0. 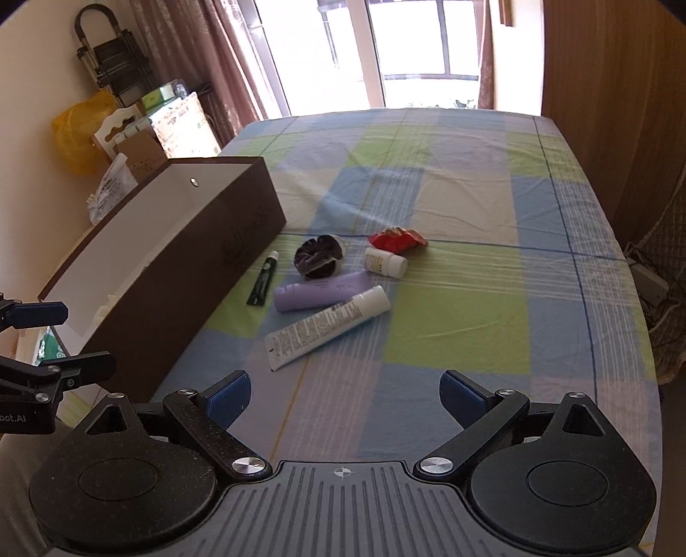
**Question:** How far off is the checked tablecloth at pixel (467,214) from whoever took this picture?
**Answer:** 16.4 inches.

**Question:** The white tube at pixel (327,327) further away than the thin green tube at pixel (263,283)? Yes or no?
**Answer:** No.

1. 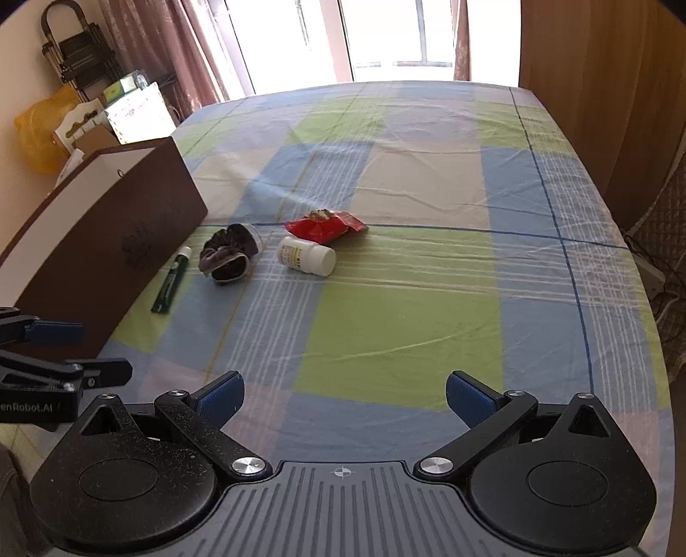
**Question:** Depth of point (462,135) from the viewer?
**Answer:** 15.5 inches.

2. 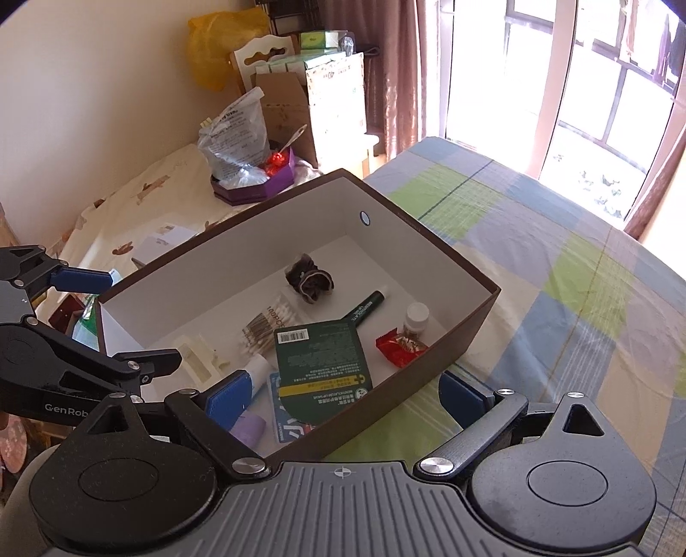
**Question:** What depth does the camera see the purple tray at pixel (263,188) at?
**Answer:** 38.6 inches.

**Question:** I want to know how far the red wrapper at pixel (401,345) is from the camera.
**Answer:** 13.3 inches.

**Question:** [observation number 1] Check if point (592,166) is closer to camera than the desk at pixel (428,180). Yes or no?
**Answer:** No.

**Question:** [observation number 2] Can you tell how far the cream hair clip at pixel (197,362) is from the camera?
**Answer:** 13.3 inches.

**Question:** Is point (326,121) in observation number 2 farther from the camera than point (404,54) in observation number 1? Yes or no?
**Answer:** No.

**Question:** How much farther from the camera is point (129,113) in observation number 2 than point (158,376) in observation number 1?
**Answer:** 31.6 inches.

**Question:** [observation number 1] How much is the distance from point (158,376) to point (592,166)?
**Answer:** 37.1 inches.

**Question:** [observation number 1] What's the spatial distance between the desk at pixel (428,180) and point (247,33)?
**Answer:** 73.1 inches.

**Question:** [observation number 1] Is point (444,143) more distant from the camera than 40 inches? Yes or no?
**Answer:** No.

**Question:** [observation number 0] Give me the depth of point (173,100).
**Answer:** 43.0 inches.

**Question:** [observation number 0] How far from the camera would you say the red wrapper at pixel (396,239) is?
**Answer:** 14.8 inches.

